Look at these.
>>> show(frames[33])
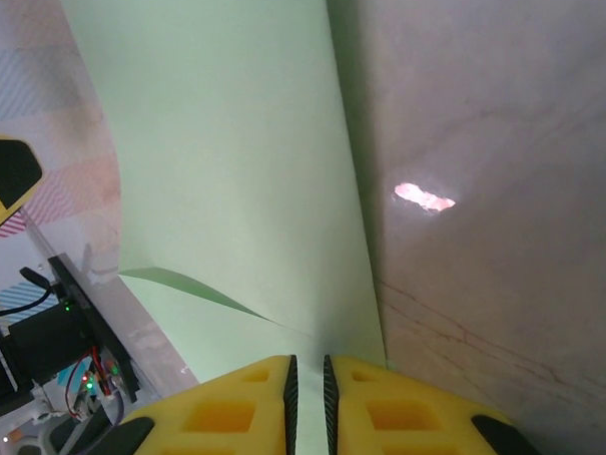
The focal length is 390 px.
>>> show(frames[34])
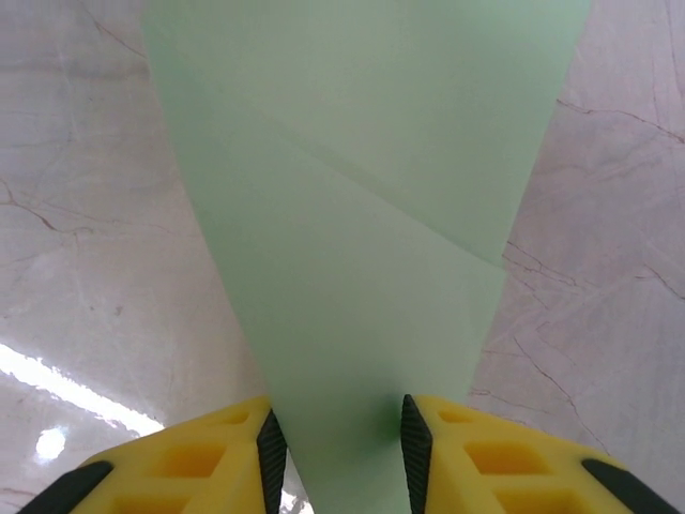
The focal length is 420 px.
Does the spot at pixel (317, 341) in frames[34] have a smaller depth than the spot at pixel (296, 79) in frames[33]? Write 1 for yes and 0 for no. 0
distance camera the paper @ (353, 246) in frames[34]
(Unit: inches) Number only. 4.6
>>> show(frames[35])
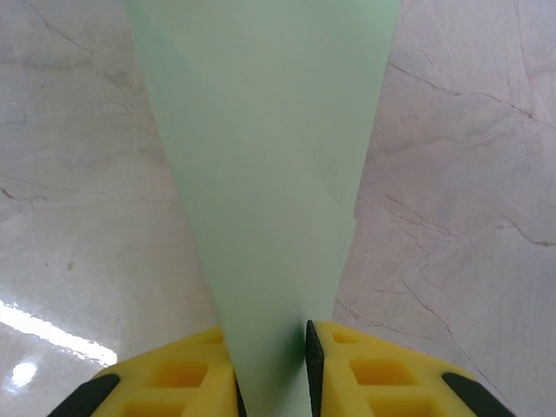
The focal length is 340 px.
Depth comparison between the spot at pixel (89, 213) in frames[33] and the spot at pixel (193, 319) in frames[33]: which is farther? spot at pixel (89, 213) in frames[33]
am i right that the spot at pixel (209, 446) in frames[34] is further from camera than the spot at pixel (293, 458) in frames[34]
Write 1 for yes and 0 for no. 0
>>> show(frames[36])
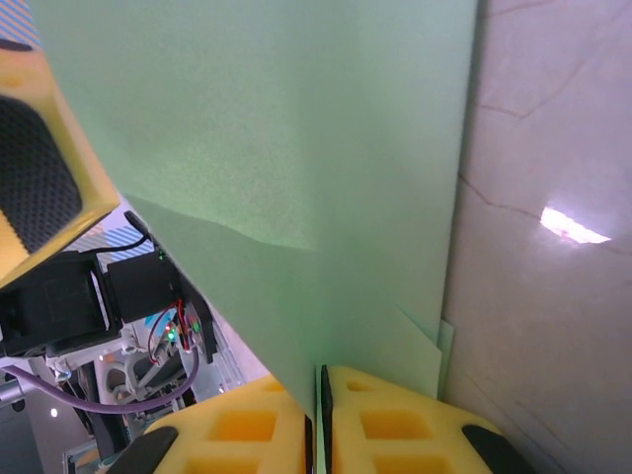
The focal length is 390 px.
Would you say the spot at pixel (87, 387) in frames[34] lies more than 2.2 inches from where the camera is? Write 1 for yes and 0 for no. 1
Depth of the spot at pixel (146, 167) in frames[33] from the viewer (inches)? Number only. 5.2
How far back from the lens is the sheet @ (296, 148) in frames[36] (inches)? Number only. 2.4
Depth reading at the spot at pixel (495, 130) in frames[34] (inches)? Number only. 5.0
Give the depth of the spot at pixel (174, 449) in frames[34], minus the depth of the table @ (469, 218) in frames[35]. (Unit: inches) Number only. -2.6
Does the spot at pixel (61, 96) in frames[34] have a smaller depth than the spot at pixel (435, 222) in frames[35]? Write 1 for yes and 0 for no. 1
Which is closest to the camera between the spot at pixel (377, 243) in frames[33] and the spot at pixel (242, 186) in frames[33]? spot at pixel (377, 243) in frames[33]
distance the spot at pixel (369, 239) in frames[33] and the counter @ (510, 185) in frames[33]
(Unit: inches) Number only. 1.1
